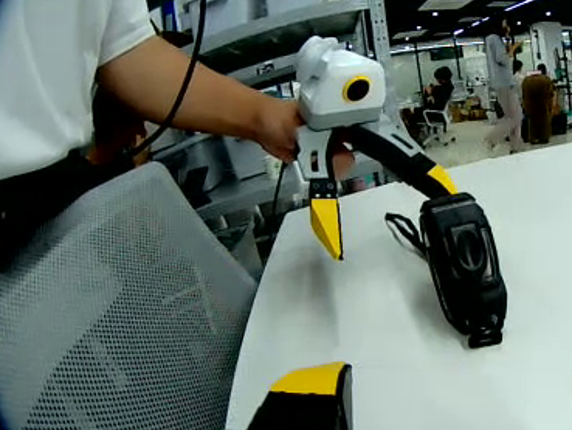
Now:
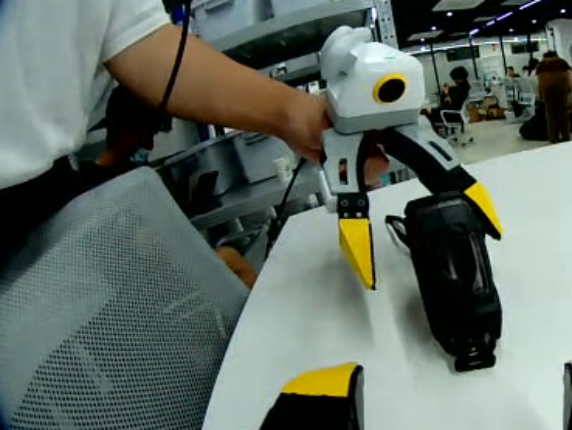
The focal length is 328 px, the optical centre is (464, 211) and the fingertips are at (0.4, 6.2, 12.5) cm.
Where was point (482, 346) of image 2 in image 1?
[491, 326]
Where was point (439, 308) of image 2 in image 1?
[451, 294]
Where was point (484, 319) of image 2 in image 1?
[489, 304]
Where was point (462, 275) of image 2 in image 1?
[476, 265]
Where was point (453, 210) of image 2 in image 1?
[467, 209]
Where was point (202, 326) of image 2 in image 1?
[212, 320]
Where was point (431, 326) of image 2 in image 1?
[445, 311]
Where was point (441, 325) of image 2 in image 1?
[455, 309]
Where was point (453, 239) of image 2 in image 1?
[468, 234]
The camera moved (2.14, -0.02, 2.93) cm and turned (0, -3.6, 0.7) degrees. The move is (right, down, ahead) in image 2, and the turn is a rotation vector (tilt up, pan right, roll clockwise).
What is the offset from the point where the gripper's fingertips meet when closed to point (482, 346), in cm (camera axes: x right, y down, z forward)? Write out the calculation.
Same point in image 1: (491, 326)
Lens distortion: small
Corrected for the turn = (491, 326) rotated by (0, 3.6, -0.7) degrees = (513, 326)
Disparity in x = 513 − 482 = 31 px
Pixels from centre = 513 − 464 = 49 px
Depth = (focal length × move right − pixels from centre × move ahead) ÷ disparity = (328 × 2.14 − 49 × 2.93) ÷ 31 = (701.92 − 143.57) ÷ 31 = 558.35 ÷ 31 = 18.0 cm
Right of the camera ≈ 1.1 cm
Down from the camera ≈ 7.9 cm
Offset = (right, down, depth) − fingertips = (1.1, 7.9, 18.0) − (0.4, 6.2, 12.5) = (0.7, 1.7, 5.5) cm
If I closed now, would that point be between the fingertips? no
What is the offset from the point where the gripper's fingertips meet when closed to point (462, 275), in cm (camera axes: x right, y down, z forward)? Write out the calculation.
Same point in image 1: (476, 265)
Lens distortion: small
Corrected for the turn = (476, 265) rotated by (0, 3.6, -0.7) degrees = (497, 265)
Disparity in x = 497 − 462 = 35 px
Pixels from centre = 497 − 464 = 33 px
Depth = (focal length × move right − pixels from centre × move ahead) ÷ disparity = (328 × 2.14 − 33 × 2.93) ÷ 35 = (701.92 − 96.69) ÷ 35 = 605.23 ÷ 35 = 17.3 cm
Right of the camera = (x − centre x) × depth ÷ focal length = (462 − 464) × 17.3 ÷ 328 = -0.1 cm
Down from the camera = (y − centre y) × depth ÷ focal length = (275 − 211) × 17.3 ÷ 328 = 3.4 cm
Offset = (right, down, depth) − fingertips = (-0.1, 3.4, 17.3) − (0.4, 6.2, 12.5) = (-0.5, -2.8, 4.8) cm
If I closed now, would that point be between the fingertips? no
